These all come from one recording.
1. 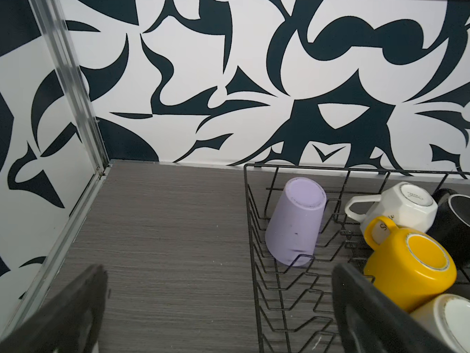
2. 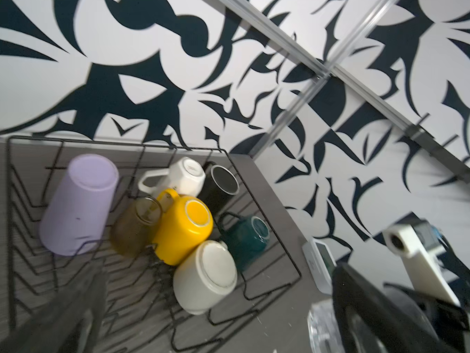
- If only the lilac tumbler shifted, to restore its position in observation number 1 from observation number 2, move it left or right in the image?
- right
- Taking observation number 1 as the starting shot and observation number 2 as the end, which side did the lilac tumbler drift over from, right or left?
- right
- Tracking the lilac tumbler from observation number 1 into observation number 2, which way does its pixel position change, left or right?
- left
